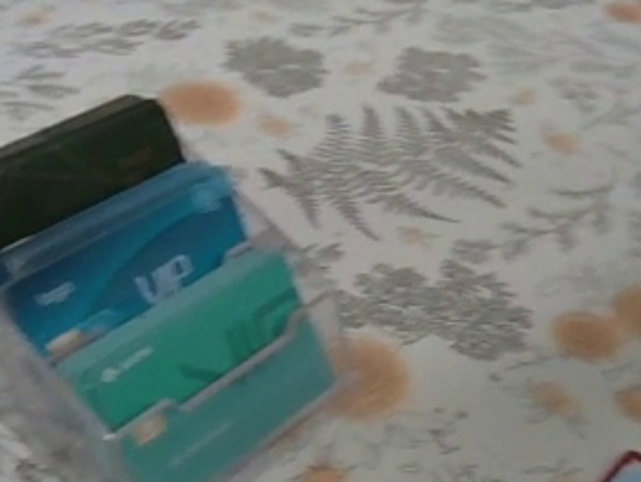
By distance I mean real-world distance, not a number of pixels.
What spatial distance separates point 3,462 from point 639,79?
1.429 feet

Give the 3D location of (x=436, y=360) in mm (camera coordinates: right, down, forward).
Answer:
(47, 49, 368)

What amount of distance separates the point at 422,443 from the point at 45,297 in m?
0.14

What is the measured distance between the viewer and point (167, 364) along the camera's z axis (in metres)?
0.29

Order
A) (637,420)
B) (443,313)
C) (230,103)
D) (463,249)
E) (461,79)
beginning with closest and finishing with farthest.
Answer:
(637,420) < (443,313) < (463,249) < (230,103) < (461,79)

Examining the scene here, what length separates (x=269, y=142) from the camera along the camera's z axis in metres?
0.47

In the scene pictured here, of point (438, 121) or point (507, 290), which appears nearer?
point (507, 290)

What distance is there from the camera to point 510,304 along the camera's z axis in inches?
15.68

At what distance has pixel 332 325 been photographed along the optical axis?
13.23 inches

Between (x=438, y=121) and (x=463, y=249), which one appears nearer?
(x=463, y=249)

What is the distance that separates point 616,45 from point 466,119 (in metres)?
0.15

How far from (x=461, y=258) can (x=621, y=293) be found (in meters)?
0.07

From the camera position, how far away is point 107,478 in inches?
10.93

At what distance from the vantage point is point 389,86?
0.52 metres

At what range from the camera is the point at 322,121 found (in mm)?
487

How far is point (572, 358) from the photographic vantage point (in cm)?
37.8

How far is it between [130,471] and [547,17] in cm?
45.1

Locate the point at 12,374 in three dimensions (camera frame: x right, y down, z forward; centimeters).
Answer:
(-10.3, 4.5, 30.5)

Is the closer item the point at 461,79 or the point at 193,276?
the point at 193,276

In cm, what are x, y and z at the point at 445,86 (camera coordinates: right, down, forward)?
(7.2, -8.7, 53.0)

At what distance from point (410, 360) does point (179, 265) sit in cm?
10.5

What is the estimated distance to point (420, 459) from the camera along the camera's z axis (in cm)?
32.9

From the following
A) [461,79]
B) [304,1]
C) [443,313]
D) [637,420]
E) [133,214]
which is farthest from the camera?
[304,1]
